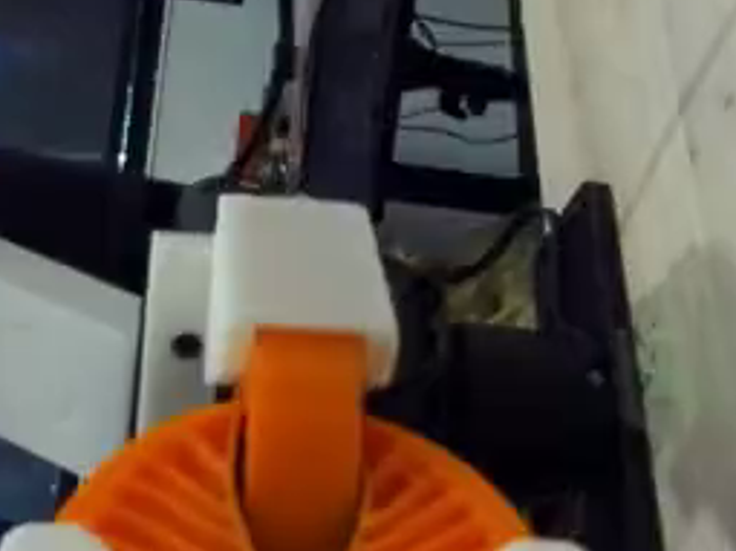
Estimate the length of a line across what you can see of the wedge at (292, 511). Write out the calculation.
Physical size ≈ 1.9 cm
Edges: (240, 509), (359, 515)
Size in pixels = sqrt((359 - 240)^2 + (515 - 509)^2) = 119 px
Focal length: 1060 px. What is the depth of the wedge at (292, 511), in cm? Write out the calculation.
Depth = focal length * physical size / size in pixels = 1060 * 1.9 / 119 = 16.9 cm
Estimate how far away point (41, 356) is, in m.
0.296
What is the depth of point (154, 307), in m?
0.262
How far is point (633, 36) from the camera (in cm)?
46.4
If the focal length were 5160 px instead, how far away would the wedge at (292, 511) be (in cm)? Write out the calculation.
Depth = focal length * physical size / size in pixels = 5160 * 1.9 / 119 = 82.4 cm
